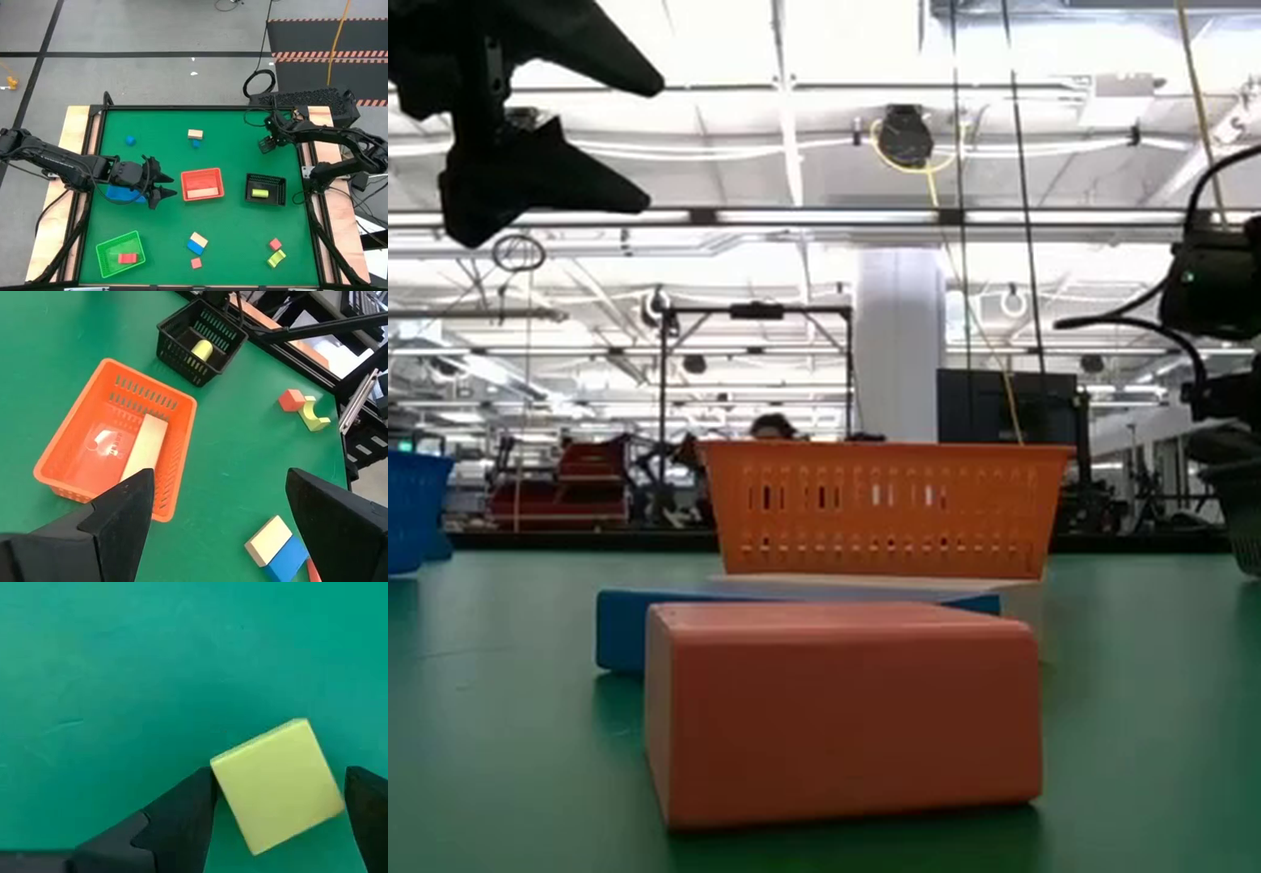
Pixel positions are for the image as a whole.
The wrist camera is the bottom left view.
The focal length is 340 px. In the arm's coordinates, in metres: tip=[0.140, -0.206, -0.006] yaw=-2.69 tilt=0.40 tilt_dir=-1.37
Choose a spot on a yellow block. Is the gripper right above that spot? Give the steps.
Yellow block: pixel (277, 785)
Going straight down, the gripper lands at: (277, 781)
Gap right in the picture ≈ -0.003 m
Gap up in the picture ≈ 0.000 m
Picture right, in the arm's axes = (cos(yaw), sin(yaw)) = (cos(-2.69), sin(-2.69)) = (-0.900, -0.436)
Picture up, in the arm's axes = (-sin(yaw), cos(yaw)) = (0.436, -0.900)
Move = gap right * picture right + gap up * picture up = -0.003 * (-0.900, -0.436) + 0.000 * (0.436, -0.900) = (0.003, 0.001) m
New position = tip + move = (0.140, -0.206) + (0.003, 0.001) = (0.143, -0.205) m
Length of the move = sqrt(0.003^2 + 0.001^2) = 0.003 m
Lined up (within 0.02 m)? 0.003 < 0.02, so yes
